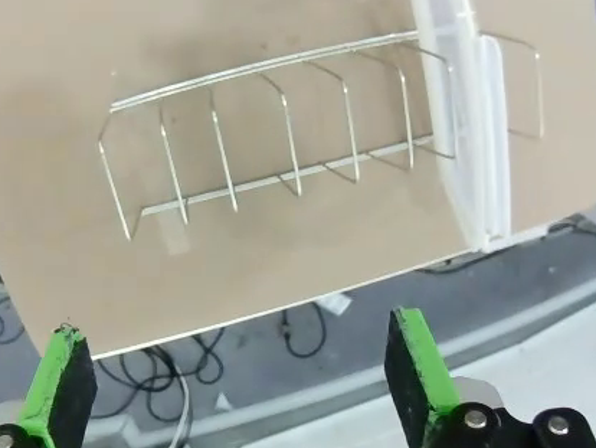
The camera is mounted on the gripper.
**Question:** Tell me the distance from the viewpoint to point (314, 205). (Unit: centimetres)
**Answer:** 43.4 cm

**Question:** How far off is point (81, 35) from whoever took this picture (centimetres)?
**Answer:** 34.5 cm

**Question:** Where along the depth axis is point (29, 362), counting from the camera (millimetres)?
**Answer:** 1382 mm

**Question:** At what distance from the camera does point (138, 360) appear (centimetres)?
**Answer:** 147.0 cm

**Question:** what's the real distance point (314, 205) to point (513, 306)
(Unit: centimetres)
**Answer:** 150.1 cm

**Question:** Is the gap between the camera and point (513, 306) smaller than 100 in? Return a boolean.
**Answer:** true

